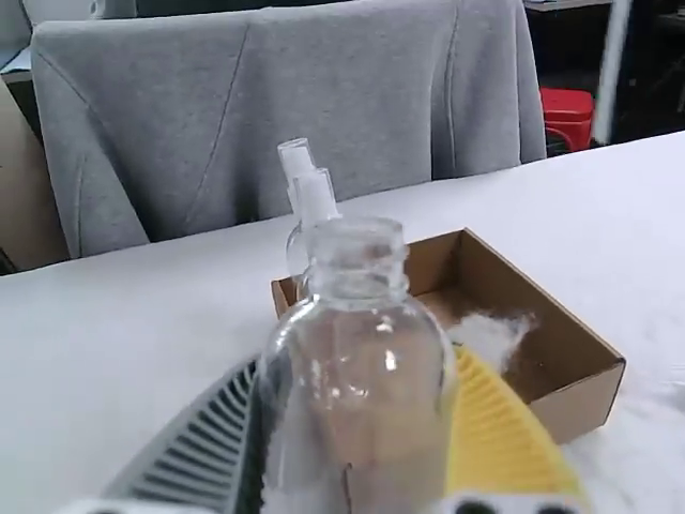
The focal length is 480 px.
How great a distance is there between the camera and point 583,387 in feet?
0.80

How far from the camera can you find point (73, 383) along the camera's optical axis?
34.4 centimetres

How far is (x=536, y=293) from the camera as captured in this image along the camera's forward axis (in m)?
0.30

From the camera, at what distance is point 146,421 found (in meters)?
0.31

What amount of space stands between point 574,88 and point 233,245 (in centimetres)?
198.2

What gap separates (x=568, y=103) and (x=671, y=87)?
2.126 ft

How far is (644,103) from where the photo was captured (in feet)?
6.54

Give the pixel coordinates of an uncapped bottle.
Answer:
(360, 375)

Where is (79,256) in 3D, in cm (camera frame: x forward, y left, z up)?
(47.8, 25.9, 0.1)

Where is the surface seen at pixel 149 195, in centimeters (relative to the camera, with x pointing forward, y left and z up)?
(48.9, 19.5, 6.3)

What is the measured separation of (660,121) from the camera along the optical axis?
200.6cm

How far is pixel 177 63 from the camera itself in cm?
41.4

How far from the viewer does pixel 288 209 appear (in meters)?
0.51

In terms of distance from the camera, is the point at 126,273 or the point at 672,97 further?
the point at 672,97

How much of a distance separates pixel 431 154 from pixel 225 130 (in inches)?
9.19

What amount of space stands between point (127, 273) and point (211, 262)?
78 millimetres

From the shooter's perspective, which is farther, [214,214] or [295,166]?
[214,214]

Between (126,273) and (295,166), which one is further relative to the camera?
(126,273)
